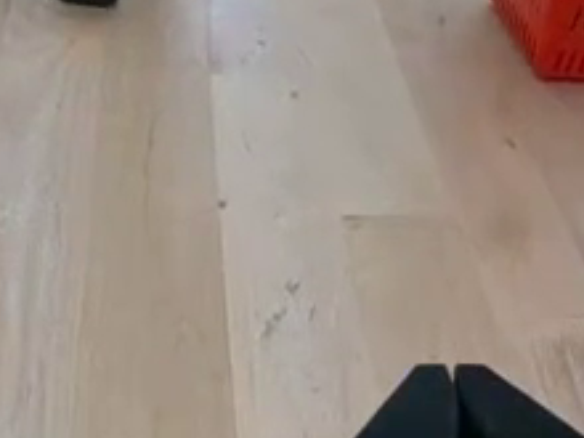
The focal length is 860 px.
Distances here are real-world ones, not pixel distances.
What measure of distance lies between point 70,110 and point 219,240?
0.327 feet

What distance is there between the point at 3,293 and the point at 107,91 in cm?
12.4

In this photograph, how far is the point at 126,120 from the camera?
371mm

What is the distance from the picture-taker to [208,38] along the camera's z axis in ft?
1.407

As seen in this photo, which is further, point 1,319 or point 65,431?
point 1,319

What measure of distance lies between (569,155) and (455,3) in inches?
5.58

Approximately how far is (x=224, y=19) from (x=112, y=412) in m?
0.245

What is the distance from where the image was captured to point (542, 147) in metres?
0.384

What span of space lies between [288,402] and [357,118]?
161mm

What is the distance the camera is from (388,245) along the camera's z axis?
32.5 centimetres

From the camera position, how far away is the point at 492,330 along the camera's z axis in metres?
0.296

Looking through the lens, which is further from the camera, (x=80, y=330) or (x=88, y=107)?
(x=88, y=107)

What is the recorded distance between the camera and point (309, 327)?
0.951 ft

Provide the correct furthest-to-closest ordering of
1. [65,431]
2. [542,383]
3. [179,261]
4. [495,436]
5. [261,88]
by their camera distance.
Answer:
[261,88]
[179,261]
[542,383]
[65,431]
[495,436]

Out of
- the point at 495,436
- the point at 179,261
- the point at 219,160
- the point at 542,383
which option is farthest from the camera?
the point at 219,160

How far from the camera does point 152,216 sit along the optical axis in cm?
32.6

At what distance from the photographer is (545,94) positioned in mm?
418

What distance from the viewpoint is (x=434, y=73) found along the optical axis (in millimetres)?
424

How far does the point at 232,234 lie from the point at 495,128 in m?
0.143

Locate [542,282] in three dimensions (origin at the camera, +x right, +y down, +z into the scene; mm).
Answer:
(95, 24, 317)

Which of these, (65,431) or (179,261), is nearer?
(65,431)

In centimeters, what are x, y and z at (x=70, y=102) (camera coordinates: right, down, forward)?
(-9.3, -4.9, 37.7)

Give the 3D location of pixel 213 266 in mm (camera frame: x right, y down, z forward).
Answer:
(-27, 17, 309)
